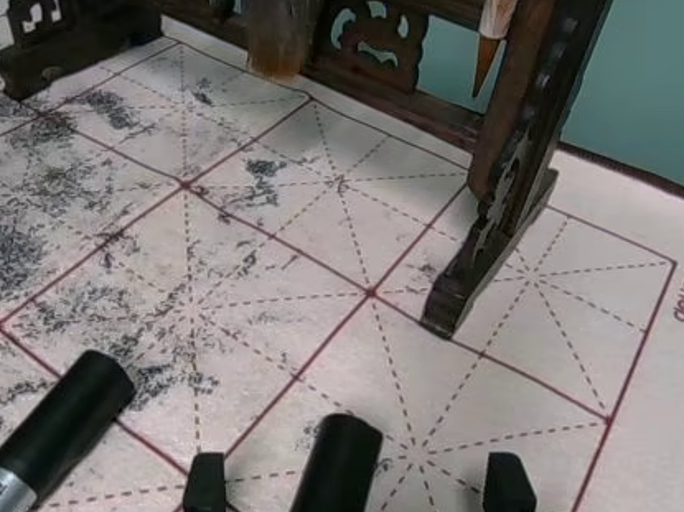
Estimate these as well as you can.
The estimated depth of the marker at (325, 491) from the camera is 18.2 cm.
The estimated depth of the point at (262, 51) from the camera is 24.8 cm.
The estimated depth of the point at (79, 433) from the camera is 19.3 cm.
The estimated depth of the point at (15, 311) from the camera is 23.6 cm.
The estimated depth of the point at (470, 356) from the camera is 24.0 cm.
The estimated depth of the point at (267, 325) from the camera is 24.2 cm.
